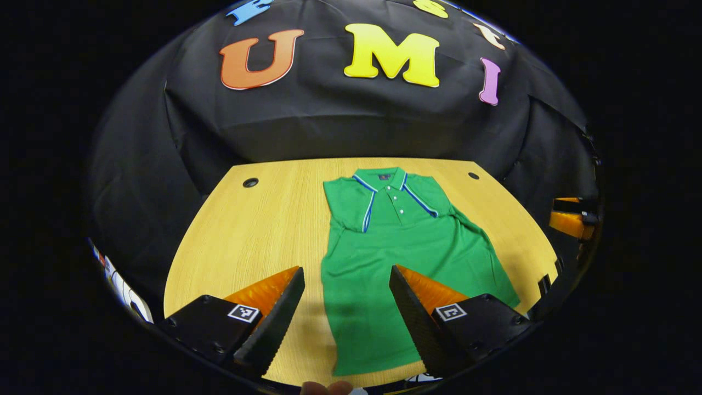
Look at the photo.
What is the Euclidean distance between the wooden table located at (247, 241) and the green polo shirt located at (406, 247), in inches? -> approximately 12.6 inches
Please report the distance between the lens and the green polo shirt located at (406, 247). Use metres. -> approximately 0.311 metres
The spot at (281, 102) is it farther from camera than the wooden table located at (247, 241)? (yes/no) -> yes
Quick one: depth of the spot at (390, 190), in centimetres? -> approximately 46.2 centimetres
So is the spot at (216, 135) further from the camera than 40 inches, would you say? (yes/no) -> no
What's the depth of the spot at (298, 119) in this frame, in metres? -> approximately 0.506 metres
